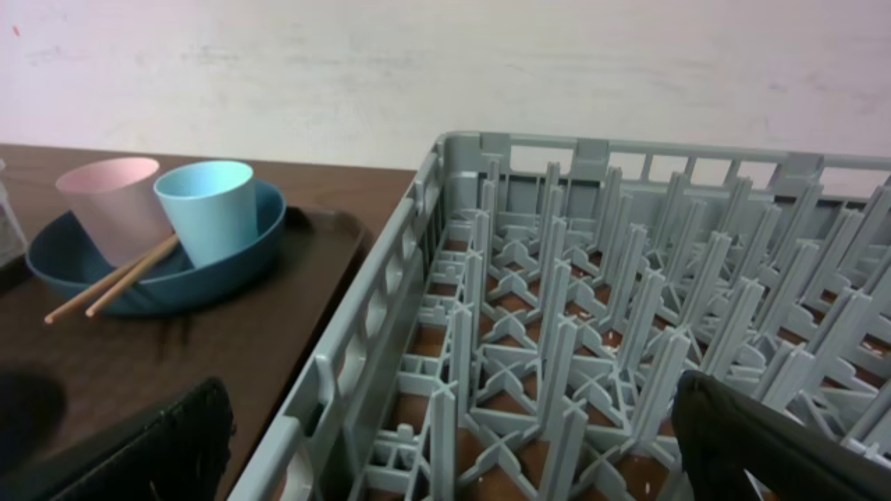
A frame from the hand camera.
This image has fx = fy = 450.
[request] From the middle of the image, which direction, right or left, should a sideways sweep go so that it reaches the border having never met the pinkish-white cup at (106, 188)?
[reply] right
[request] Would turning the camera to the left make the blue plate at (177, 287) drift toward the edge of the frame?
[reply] no
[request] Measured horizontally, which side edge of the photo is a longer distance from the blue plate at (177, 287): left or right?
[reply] right
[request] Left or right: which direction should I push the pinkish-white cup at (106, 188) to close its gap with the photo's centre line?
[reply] right
